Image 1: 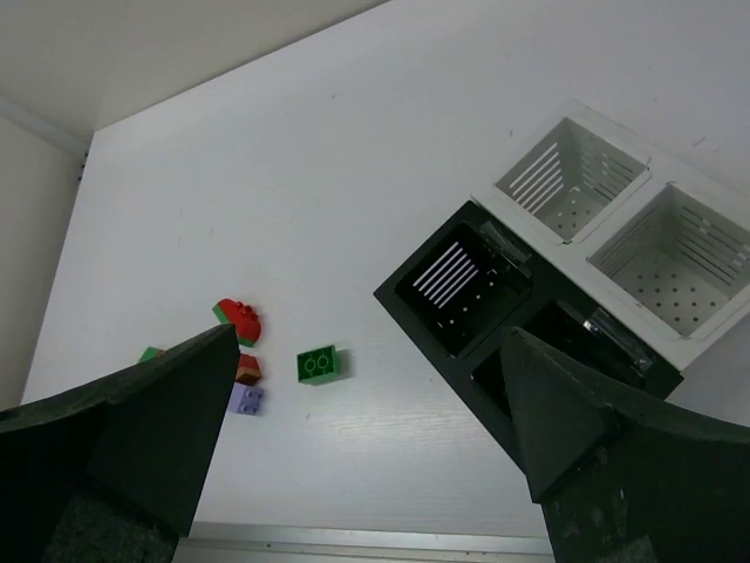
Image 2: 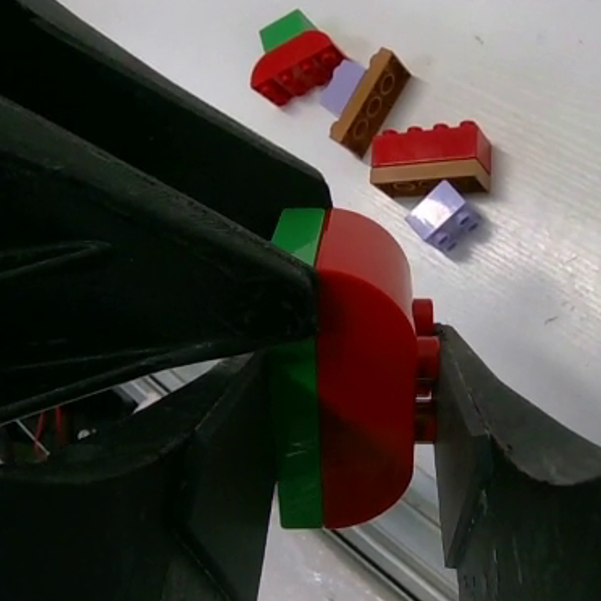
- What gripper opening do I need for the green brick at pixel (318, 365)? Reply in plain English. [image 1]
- Close to 33 mm.
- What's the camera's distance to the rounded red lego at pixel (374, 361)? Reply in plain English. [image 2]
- Somewhere near 119 mm.
